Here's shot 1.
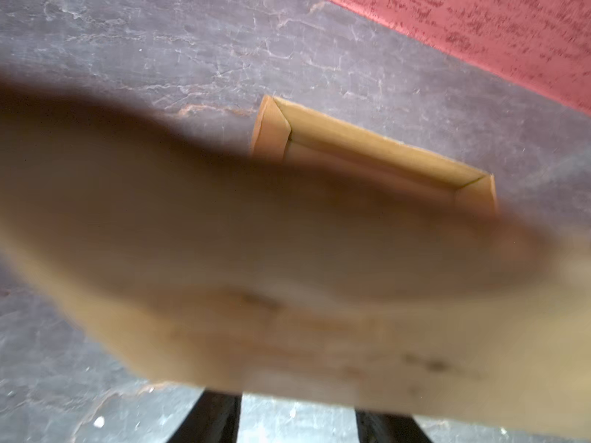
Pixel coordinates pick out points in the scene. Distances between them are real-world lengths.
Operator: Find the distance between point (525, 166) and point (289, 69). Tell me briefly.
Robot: Just about 0.404 meters.
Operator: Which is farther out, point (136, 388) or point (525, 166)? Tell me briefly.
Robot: The more distant is point (525, 166).
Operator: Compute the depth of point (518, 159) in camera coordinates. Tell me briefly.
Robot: I'd say 0.402 meters.
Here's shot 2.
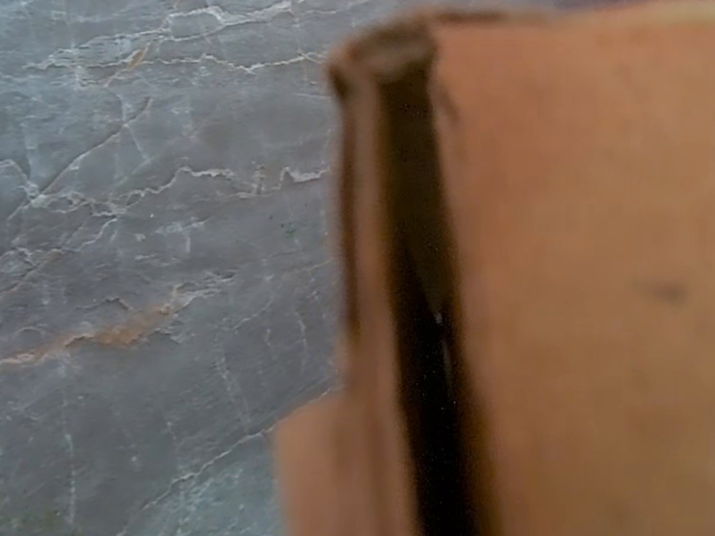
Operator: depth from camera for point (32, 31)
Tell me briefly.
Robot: Somewhere near 0.234 meters.
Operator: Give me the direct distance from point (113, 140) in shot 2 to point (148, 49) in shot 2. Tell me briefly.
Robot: 0.033 meters
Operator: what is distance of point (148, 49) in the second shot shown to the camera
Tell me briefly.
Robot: 0.224 meters, roughly.
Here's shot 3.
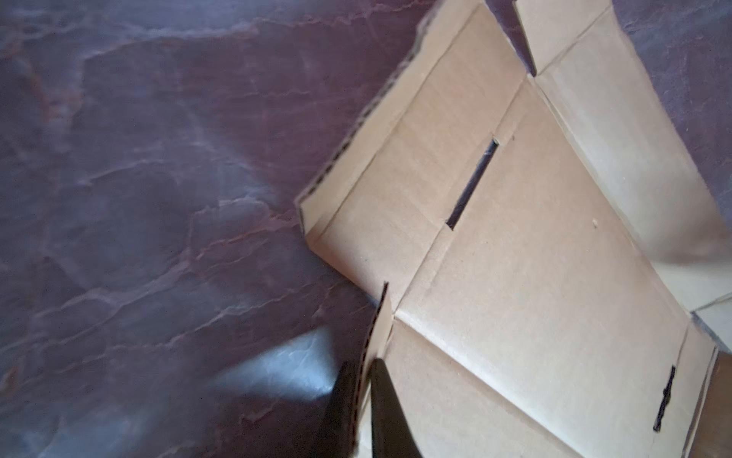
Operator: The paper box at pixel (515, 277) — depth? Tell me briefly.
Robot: Maybe 0.145 meters.
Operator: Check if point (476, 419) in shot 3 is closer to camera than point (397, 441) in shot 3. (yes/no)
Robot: No.
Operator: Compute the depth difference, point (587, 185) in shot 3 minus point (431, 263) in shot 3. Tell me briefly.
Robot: Around 0.051 meters deeper.
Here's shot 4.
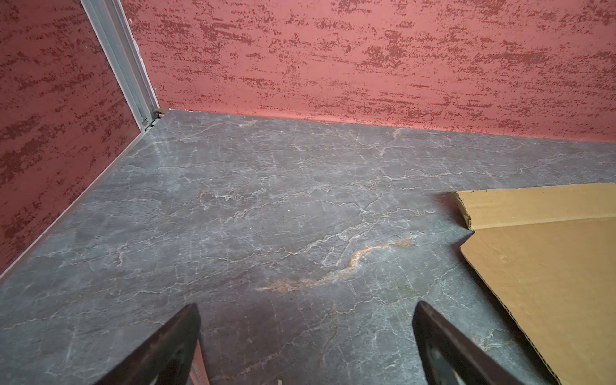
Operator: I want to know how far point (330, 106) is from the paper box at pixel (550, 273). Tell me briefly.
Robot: 0.377 meters or so.
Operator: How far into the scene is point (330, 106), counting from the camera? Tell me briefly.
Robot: I'd estimate 0.433 meters.
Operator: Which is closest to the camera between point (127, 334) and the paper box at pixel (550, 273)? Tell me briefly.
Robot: I'd say point (127, 334).
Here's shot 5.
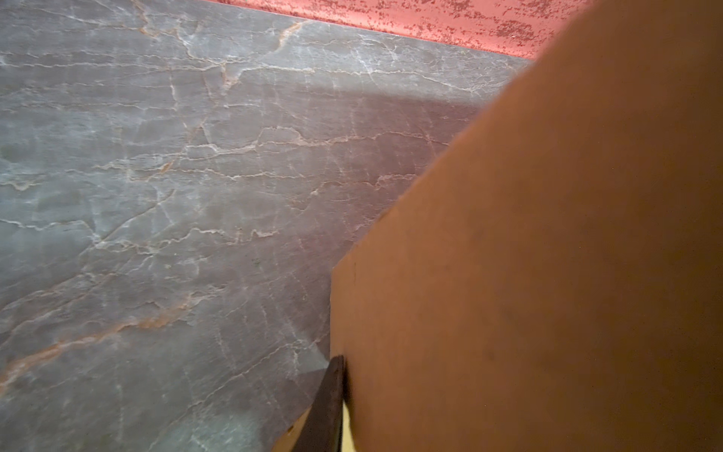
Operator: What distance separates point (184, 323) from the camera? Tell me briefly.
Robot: Looks like 0.136 meters.
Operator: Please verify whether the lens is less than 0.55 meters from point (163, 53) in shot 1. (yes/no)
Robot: Yes.
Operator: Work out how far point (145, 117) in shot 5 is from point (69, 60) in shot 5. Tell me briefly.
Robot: Estimated: 0.068 meters.
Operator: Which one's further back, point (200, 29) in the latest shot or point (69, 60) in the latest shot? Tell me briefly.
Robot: Point (200, 29) in the latest shot is further away.
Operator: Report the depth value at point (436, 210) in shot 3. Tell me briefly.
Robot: It's roughly 0.126 meters from the lens.
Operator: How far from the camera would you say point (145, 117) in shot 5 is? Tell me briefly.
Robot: Roughly 0.174 meters.
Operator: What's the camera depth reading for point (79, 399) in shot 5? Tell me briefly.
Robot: That's 0.117 meters.
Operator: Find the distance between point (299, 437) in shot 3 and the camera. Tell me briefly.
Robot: Its depth is about 0.111 meters.
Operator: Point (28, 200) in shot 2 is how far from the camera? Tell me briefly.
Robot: 0.220 meters, roughly.
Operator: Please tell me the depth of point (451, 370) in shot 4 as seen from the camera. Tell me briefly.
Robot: It's about 0.073 meters away.
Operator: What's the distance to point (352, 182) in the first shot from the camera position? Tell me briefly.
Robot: 0.307 meters, roughly.
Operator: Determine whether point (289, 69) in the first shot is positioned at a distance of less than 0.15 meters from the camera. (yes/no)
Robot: No.
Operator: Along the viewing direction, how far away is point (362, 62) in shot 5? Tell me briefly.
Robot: I'd estimate 0.239 meters.
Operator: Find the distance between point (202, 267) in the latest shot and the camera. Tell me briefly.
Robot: Approximately 0.148 meters.
